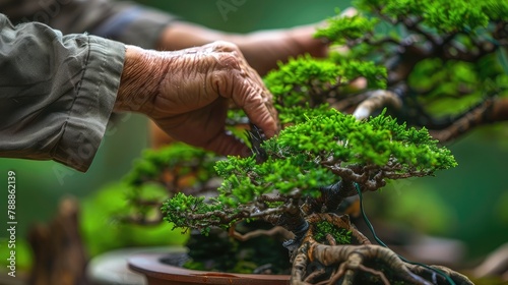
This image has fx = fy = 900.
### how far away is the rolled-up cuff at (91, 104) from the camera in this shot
35.0 in

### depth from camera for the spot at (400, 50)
46.8 in

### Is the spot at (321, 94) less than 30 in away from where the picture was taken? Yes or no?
no

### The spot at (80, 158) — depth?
34.8 in

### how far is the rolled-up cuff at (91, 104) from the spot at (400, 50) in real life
18.5 in

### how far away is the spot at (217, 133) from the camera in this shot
41.5 in

